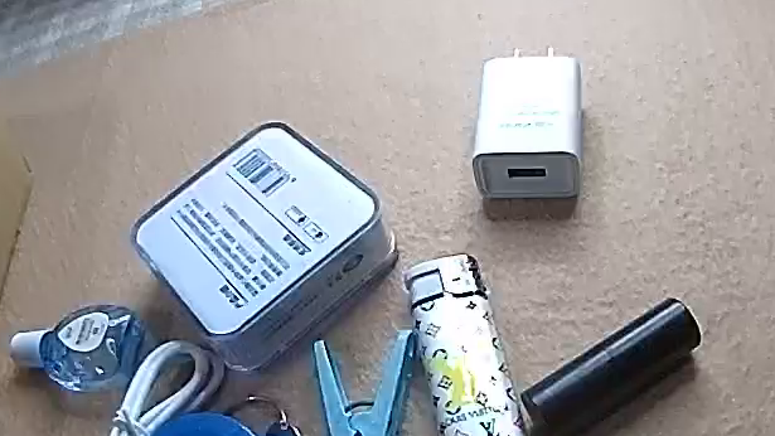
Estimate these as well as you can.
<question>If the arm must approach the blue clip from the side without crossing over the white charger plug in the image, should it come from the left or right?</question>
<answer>left</answer>
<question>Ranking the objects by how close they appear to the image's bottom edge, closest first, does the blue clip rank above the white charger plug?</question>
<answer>yes</answer>
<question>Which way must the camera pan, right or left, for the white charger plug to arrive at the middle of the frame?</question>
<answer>right</answer>
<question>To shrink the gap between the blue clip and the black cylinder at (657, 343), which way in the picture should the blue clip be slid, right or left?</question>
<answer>right</answer>
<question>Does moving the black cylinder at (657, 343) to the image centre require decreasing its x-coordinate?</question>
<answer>yes</answer>
